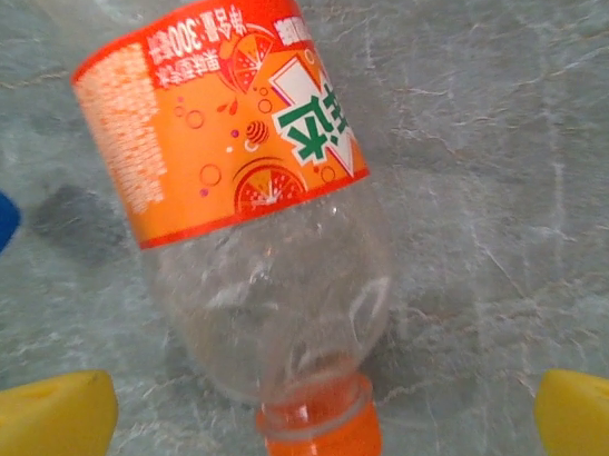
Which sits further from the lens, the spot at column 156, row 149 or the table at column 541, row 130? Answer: The table at column 541, row 130
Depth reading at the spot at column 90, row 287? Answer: About 13.9 cm
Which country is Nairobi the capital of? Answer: Kenya
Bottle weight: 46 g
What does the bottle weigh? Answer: 46 g
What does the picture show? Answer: A clear plastic bottle with an orange label and orange cap lies on a grey, marble-like surface, with yellow gripper tips at the lower corners.
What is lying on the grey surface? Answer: A clear plastic bottle is lying on the grey surface.
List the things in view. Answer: In view are a plastic bottle with a label and cap, a grey veined surface, two yellow gripper tips and part of a blue object at the left edge.
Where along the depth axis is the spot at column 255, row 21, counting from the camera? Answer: About 8.2 cm
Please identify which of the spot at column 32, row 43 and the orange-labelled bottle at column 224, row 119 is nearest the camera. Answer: The orange-labelled bottle at column 224, row 119
